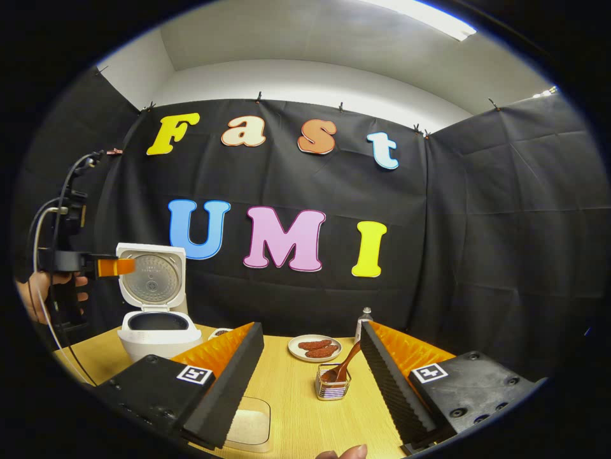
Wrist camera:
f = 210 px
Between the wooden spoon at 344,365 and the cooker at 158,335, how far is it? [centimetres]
46.0 cm.
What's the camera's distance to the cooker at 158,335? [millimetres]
315 mm.
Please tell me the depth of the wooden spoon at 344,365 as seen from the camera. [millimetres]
400 mm.
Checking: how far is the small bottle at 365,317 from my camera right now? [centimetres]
69.3 cm.
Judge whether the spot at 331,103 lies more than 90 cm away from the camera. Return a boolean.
True
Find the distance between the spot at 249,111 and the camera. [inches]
37.3 in.
